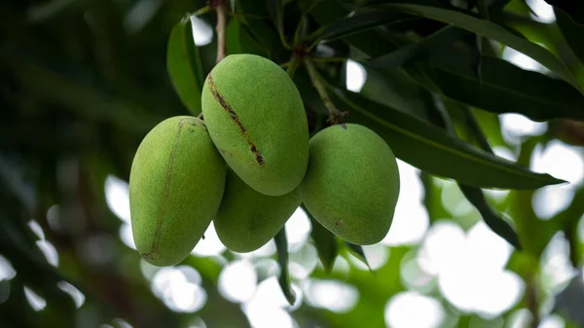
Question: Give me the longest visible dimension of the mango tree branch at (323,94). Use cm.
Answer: About 5.3 cm.

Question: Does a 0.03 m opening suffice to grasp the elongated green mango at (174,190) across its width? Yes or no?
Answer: No.

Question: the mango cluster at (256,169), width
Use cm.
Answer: About 17.1 cm.

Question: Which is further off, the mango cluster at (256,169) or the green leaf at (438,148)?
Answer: The green leaf.

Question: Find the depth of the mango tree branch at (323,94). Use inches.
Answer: About 31.6 in.

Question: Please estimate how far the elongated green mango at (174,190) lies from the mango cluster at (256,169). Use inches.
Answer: About 2.1 in.

